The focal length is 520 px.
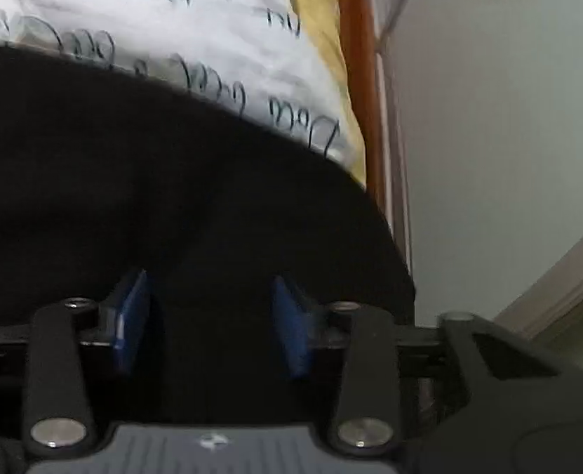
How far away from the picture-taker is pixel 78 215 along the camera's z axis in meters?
0.157

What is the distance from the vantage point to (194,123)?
0.190 m

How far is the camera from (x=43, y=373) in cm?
6.9

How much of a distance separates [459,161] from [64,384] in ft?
1.926

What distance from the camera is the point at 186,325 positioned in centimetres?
14.4

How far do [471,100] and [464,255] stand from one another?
190 mm

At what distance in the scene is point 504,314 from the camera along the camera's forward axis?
427 mm

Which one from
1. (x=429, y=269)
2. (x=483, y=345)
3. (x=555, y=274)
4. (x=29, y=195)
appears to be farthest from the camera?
(x=429, y=269)

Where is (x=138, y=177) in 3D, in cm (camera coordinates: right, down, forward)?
(-5.2, -2.0, 17.2)

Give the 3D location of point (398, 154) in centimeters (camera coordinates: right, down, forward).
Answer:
(16.8, -12.4, 80.0)

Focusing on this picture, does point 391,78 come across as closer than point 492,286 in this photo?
No

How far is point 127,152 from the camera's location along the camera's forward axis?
175mm

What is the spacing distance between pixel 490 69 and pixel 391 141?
29.5cm

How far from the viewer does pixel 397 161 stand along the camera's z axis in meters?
0.794

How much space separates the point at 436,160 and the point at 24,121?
0.574 m

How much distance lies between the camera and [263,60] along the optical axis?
0.221m

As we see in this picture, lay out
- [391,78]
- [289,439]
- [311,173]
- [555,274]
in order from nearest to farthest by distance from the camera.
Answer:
1. [289,439]
2. [311,173]
3. [555,274]
4. [391,78]

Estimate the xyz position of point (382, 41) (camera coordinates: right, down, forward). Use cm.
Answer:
(19.4, -39.4, 101.1)

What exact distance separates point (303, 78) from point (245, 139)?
0.159 feet

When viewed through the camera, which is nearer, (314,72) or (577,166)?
(314,72)

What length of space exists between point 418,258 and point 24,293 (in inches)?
22.14

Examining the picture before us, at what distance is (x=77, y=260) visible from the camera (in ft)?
0.494

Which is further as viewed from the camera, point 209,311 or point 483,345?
point 209,311
